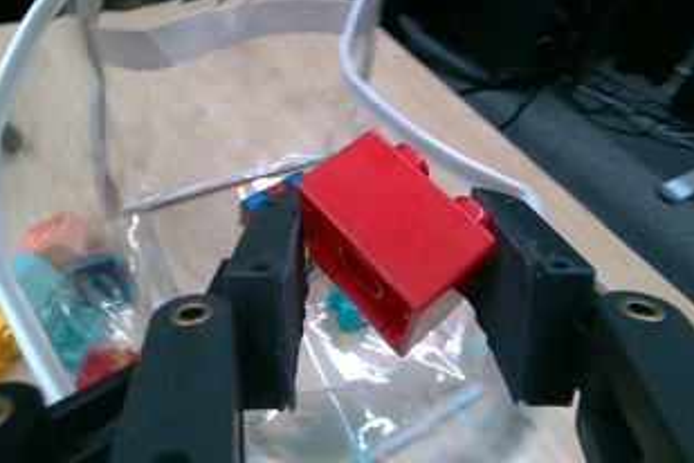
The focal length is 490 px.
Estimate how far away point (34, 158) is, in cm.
40.5
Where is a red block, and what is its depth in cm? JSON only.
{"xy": [389, 239], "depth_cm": 8.4}
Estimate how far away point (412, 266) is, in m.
0.082
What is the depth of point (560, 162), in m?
1.570
